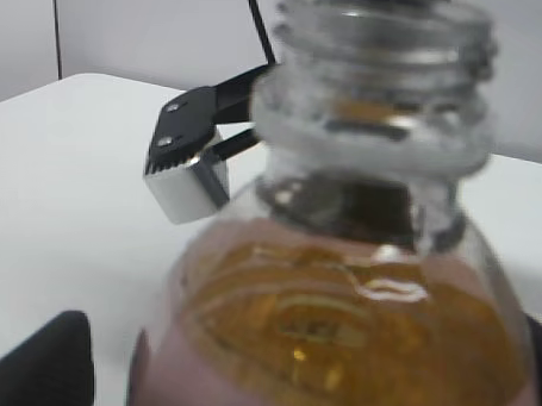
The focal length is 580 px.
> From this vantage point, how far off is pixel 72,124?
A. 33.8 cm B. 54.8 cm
B
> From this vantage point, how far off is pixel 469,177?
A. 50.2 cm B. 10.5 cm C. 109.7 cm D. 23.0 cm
A
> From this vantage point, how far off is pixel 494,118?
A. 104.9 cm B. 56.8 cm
B
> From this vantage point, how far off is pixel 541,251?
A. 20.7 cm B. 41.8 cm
B
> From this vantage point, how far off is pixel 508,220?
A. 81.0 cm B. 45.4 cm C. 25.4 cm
B
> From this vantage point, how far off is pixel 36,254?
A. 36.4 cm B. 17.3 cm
A
